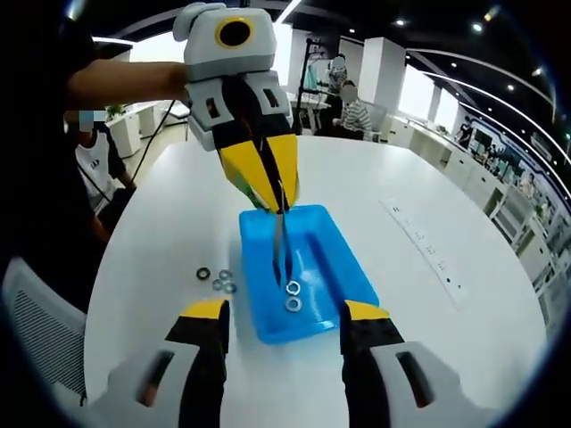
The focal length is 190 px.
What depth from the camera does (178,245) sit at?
255 mm

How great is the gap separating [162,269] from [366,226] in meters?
0.34

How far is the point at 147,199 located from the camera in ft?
1.08

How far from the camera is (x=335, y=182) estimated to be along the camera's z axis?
1.440 feet

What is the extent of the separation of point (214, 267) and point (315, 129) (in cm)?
224.9

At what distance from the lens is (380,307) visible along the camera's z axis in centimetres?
20.8

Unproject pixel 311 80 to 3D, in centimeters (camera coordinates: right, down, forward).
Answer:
(24.1, -129.4, 142.1)

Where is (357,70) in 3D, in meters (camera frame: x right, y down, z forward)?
(1.573, -3.264, 3.008)

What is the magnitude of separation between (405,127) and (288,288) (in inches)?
127.35

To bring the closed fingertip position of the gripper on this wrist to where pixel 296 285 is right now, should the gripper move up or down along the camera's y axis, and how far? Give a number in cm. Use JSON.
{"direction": "down", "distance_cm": 2.3}

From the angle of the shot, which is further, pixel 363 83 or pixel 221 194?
pixel 363 83

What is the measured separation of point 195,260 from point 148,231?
12.2 centimetres

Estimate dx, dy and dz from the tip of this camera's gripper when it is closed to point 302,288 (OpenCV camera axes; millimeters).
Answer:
(16, 26, 98)

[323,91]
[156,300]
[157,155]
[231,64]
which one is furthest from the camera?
[157,155]

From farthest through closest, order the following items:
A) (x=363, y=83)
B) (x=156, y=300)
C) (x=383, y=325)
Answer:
1. (x=363, y=83)
2. (x=156, y=300)
3. (x=383, y=325)

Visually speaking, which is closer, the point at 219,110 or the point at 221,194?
the point at 219,110

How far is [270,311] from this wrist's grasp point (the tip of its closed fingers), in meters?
0.09

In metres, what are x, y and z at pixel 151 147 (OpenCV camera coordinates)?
(-2.331, -1.222, 2.481)

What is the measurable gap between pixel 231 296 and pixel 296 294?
79 mm

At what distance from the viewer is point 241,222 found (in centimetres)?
23.5

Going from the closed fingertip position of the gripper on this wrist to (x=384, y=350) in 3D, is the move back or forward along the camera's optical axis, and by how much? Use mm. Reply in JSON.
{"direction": "back", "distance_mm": 72}

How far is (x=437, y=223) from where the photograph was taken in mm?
361

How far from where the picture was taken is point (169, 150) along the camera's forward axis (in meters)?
0.54

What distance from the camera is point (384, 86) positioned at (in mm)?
2850

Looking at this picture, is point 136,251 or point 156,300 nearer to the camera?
point 156,300

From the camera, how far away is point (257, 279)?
22.9 centimetres

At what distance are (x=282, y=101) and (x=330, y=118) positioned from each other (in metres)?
2.32
